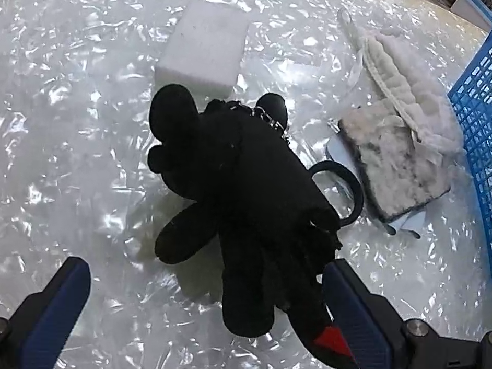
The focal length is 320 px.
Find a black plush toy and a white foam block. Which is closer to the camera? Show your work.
Black plush toy: pixel (229, 159), depth ~ 15.5 cm
White foam block: pixel (206, 46), depth ~ 23.5 cm
Compare the depths: 15.5 < 23.5
Closer: black plush toy
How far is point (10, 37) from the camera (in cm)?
24.7
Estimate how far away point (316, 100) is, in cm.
25.2
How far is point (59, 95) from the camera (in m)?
0.225
